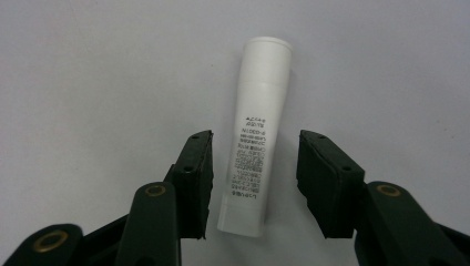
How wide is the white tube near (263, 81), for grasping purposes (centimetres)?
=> 1.9 cm
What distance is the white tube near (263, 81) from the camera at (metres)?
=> 0.108 m
